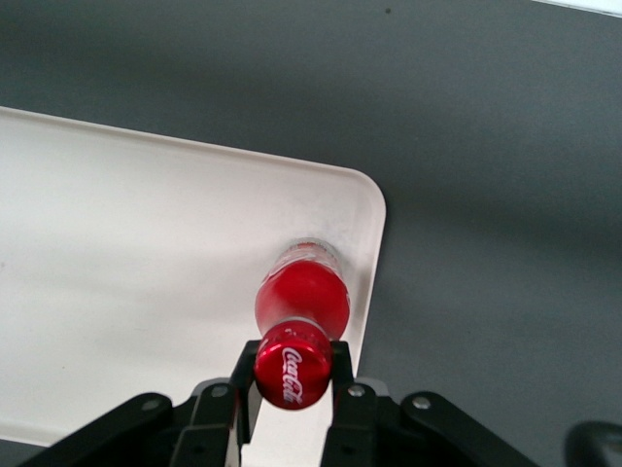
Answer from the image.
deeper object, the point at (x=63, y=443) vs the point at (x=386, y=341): The point at (x=386, y=341)
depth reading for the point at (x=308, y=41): 314 millimetres
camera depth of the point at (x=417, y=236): 316 millimetres
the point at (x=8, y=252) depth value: 313 millimetres
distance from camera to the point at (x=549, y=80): 317 millimetres
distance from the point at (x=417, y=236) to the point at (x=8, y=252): 345 millimetres
